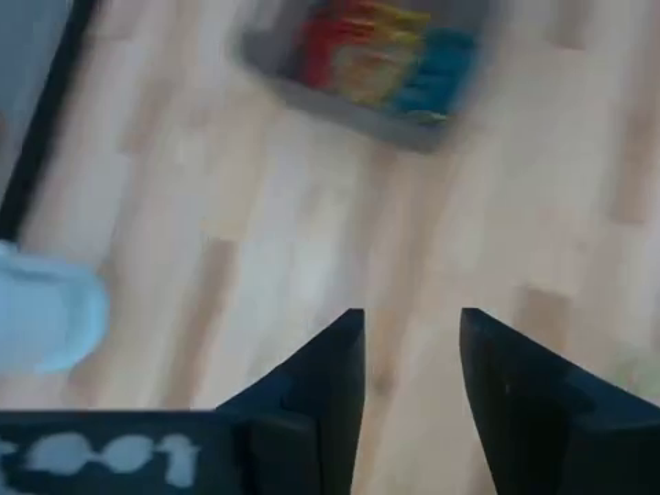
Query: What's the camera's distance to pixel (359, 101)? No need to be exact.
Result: Approximately 42 cm
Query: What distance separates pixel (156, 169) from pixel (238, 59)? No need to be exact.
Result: Approximately 14 cm
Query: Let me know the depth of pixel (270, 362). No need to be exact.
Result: Approximately 42 cm
